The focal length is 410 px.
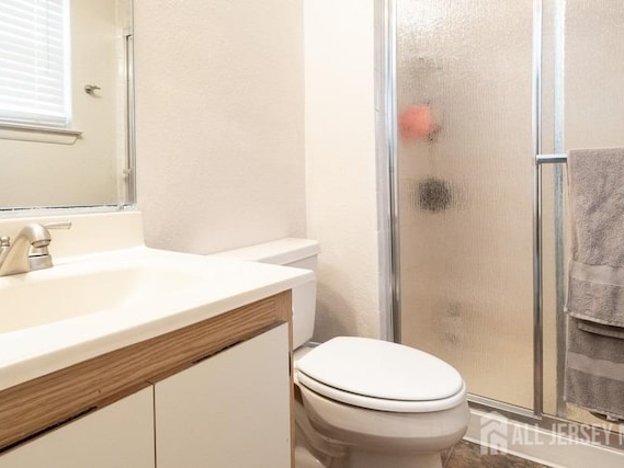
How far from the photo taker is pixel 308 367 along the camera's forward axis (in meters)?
1.11

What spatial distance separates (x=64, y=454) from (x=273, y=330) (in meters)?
0.35

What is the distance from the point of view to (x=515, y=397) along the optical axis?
150 centimetres

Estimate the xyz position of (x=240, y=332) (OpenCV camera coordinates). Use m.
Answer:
(-0.11, 0.16, 0.67)

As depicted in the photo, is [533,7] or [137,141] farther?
[533,7]

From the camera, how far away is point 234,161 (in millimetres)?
1395

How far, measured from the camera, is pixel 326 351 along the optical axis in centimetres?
123

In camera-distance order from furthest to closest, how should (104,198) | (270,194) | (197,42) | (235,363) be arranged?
(270,194), (197,42), (104,198), (235,363)

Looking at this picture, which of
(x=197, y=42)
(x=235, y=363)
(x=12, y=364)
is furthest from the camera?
(x=197, y=42)

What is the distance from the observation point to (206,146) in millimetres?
1294

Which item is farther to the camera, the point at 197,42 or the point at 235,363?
the point at 197,42

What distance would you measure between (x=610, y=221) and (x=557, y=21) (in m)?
0.68

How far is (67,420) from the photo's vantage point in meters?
0.46

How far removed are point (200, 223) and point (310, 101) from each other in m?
0.80

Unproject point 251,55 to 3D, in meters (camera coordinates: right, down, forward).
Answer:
(-0.21, -0.63, 1.46)

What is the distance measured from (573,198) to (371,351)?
776 mm

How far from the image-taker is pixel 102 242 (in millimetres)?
1000

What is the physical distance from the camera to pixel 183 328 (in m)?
0.58

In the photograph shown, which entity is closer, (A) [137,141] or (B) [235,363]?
(B) [235,363]

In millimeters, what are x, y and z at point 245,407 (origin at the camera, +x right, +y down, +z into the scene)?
(-107, 277, 666)

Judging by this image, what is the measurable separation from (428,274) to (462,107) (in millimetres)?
644

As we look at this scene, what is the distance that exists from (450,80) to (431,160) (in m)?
0.30

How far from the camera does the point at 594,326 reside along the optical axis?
4.02ft
